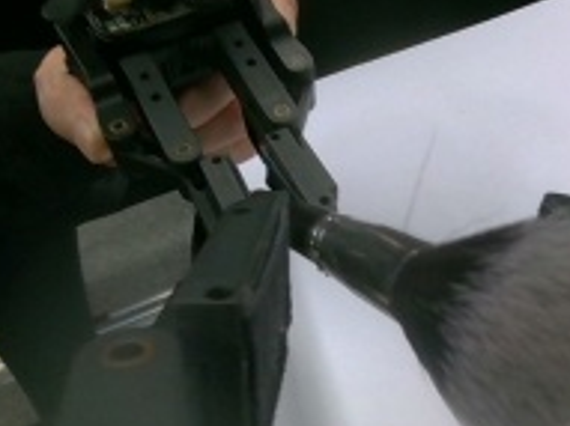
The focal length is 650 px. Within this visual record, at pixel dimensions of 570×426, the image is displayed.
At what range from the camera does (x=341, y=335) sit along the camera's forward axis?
301mm

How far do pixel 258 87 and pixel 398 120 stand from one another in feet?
0.806

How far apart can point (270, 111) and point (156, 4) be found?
0.191ft

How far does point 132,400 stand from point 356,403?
0.702 feet

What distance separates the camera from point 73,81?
0.233 metres

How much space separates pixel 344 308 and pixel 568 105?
0.637ft

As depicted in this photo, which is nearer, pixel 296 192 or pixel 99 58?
pixel 296 192

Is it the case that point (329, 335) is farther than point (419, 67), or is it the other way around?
point (419, 67)

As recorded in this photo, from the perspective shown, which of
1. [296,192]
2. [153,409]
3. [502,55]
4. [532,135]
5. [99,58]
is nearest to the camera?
[153,409]

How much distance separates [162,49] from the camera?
222 millimetres

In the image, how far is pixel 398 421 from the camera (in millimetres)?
255

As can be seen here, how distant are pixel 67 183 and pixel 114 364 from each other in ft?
0.952

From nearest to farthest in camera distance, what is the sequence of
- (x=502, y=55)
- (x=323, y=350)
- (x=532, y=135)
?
(x=323, y=350)
(x=532, y=135)
(x=502, y=55)

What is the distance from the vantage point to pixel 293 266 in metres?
0.355

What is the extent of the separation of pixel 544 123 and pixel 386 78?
0.484 feet

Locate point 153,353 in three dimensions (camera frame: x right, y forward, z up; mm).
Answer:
(-15, 77, -16)

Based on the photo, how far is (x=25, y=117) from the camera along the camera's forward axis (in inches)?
12.59

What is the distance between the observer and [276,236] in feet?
0.333

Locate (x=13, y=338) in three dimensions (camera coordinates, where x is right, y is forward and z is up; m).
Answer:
(-0.196, 0.497, -0.091)

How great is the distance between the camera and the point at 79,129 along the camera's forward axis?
21.9 centimetres

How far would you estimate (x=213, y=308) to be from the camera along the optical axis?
0.079m

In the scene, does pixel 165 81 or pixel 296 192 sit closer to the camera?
pixel 296 192

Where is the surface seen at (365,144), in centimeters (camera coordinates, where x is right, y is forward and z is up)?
(5.4, 42.5, 4.5)
